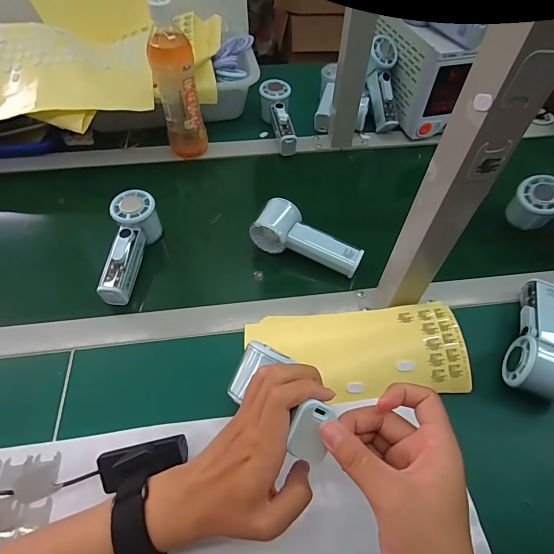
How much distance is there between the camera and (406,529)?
0.634ft

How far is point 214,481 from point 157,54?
522 mm

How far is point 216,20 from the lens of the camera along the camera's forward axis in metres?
0.690

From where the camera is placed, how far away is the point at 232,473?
0.247 metres

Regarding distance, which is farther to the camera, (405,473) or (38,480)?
(38,480)

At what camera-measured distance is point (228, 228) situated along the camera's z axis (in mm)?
789

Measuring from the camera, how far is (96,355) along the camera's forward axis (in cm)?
41.2

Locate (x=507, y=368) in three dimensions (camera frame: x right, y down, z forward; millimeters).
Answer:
(252, 101, 395)

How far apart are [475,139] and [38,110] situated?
23.04 inches

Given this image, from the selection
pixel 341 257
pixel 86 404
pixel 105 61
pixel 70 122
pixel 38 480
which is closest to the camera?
pixel 38 480

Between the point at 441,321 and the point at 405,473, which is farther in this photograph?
the point at 441,321

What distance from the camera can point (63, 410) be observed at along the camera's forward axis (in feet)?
1.246

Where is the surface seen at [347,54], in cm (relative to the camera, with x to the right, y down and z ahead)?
(10.3, -32.4, 52.6)

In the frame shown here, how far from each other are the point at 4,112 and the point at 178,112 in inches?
9.80

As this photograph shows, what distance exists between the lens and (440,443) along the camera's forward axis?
0.222 metres

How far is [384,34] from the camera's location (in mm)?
643

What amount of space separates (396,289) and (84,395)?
36.8 cm

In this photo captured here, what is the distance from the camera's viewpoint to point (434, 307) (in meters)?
0.421

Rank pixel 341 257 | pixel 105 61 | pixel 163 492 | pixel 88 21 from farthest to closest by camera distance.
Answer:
pixel 88 21
pixel 105 61
pixel 341 257
pixel 163 492

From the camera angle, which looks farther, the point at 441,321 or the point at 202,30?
the point at 202,30

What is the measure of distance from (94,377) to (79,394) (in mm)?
22

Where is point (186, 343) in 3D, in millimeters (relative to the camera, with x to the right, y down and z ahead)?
(-108, 79, 429)

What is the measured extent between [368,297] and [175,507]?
313 millimetres
